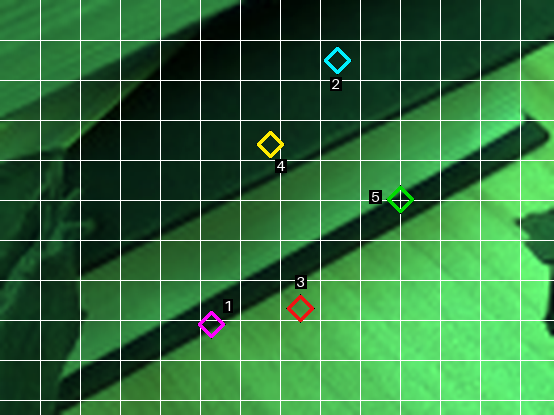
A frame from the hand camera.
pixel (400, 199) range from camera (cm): 16.1
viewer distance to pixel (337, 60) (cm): 13.0
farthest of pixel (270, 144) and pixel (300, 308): pixel (300, 308)
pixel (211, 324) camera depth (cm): 14.7
